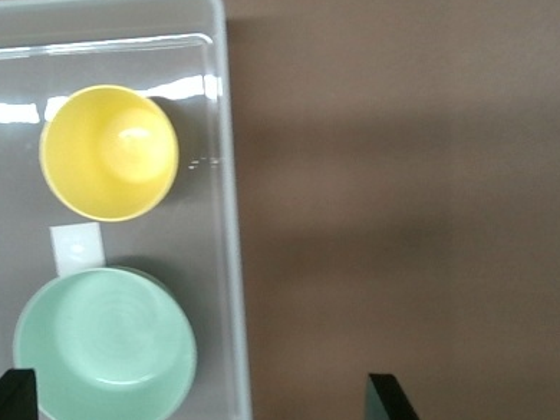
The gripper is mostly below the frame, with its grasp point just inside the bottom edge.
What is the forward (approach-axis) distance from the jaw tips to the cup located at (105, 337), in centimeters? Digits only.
24.5
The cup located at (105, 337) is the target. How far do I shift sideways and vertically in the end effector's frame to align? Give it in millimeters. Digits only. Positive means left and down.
89, 67
